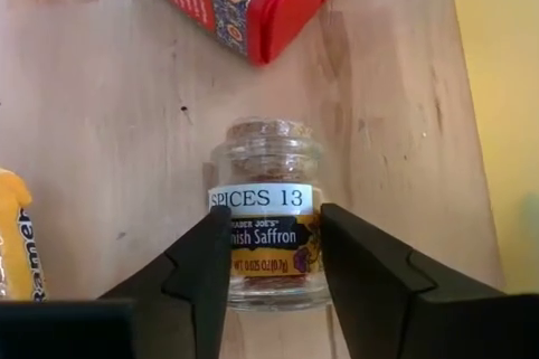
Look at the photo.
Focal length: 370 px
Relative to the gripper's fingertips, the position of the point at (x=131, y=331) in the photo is lower.
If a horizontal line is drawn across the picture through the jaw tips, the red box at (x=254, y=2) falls above it.
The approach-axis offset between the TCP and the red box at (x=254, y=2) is 2.3 centimetres.
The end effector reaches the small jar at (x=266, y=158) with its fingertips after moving 0.5 centimetres left, 2.0 centimetres up and 0.3 centimetres forward.
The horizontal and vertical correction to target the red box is 0.8 centimetres left and 6.2 centimetres up.
